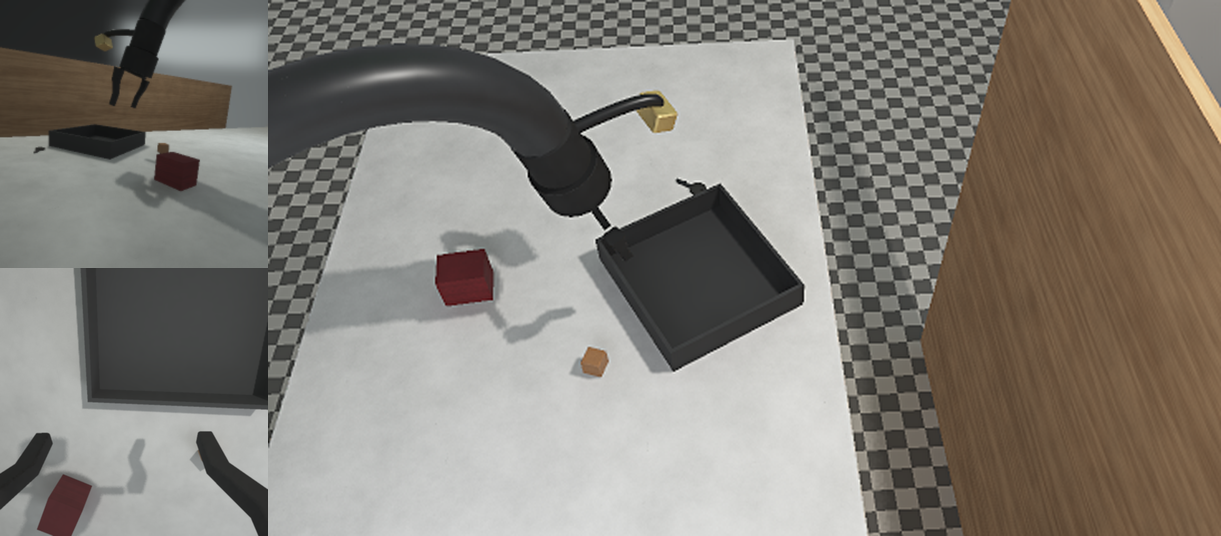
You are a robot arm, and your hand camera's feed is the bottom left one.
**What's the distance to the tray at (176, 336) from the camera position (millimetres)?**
Approx. 230 millimetres.

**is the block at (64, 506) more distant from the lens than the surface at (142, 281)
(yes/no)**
Yes.

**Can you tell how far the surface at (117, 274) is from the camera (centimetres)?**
Approx. 21.6 centimetres.

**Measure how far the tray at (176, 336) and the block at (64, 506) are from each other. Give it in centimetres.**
Approx. 24.2 centimetres.

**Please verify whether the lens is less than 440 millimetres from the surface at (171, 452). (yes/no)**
Yes.

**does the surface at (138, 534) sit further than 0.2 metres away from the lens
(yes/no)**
Yes.

